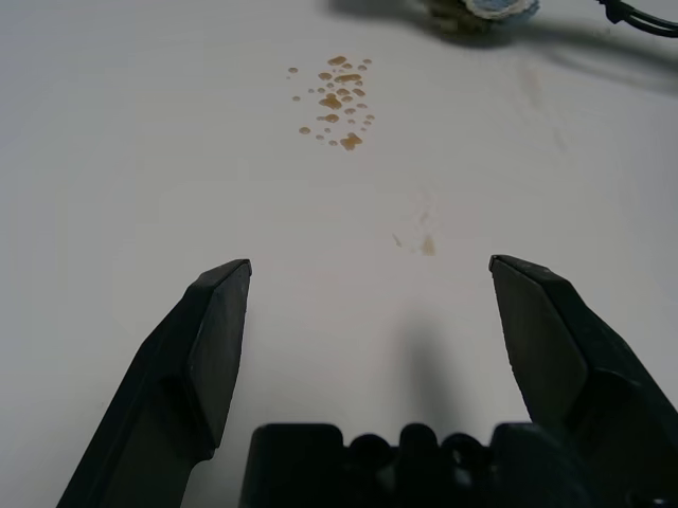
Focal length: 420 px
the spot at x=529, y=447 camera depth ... 2.4 in.
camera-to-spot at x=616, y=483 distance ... 2.9 in.
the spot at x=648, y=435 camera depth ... 2.8 in.
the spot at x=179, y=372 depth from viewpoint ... 2.9 in.
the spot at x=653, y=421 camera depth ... 2.8 in.
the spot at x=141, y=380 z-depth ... 2.8 in.
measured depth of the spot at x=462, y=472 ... 2.4 in.
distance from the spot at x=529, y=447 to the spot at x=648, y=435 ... 1.1 in.
